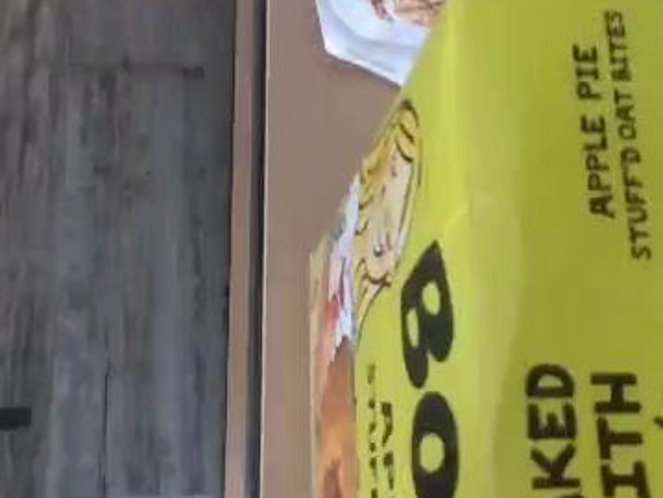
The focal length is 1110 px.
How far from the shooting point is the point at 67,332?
1032 mm

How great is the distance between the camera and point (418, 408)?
0.177m

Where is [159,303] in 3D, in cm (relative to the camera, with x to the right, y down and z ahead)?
(-16.1, 5.1, 105.0)

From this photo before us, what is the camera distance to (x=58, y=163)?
1.083 meters

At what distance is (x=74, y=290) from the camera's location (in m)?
1.044

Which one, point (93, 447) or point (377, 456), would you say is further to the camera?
point (93, 447)

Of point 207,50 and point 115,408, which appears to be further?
point 207,50

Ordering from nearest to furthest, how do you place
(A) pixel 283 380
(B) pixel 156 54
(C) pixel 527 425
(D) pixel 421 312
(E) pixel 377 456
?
(C) pixel 527 425 < (D) pixel 421 312 < (E) pixel 377 456 < (A) pixel 283 380 < (B) pixel 156 54

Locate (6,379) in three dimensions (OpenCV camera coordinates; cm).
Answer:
(-29.1, 11.6, 101.3)

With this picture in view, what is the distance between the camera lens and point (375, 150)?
23.2 cm

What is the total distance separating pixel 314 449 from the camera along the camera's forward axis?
27.8 cm

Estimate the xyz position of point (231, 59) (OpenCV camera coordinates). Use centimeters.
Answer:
(-10.3, -19.5, 114.1)

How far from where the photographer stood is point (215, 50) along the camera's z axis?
44.95 inches

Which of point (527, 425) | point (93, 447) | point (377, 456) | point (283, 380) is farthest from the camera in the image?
point (93, 447)

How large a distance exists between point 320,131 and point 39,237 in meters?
0.776

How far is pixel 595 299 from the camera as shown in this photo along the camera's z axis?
159 millimetres

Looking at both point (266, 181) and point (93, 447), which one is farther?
point (93, 447)

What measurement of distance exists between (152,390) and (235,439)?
11.8cm

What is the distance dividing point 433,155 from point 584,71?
0.088 ft

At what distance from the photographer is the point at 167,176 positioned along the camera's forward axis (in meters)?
1.092

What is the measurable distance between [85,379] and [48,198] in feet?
0.591

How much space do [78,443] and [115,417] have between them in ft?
0.125

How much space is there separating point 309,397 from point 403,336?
0.399 feet
